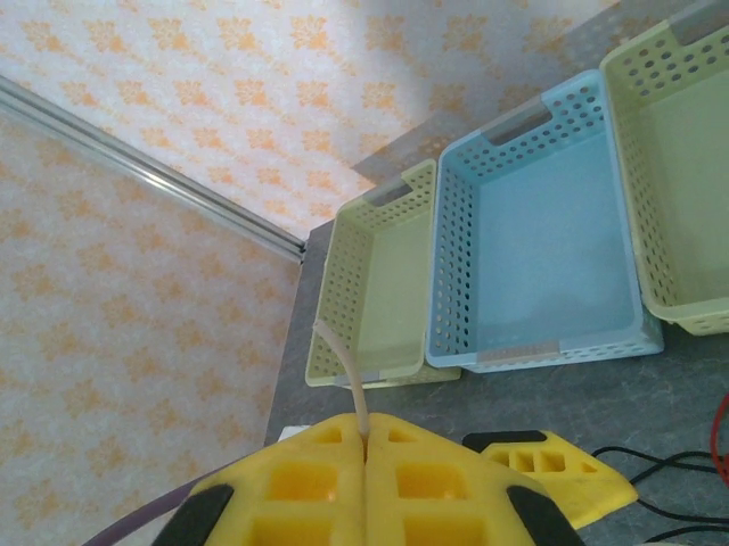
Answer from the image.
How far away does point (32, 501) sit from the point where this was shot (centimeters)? approximately 59.6 cm
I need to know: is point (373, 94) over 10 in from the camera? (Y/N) Y
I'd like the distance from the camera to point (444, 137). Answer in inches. approximately 26.4 in
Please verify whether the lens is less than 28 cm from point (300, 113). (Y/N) N
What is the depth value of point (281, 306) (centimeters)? approximately 95.4 cm
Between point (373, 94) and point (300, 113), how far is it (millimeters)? approximately 120 mm
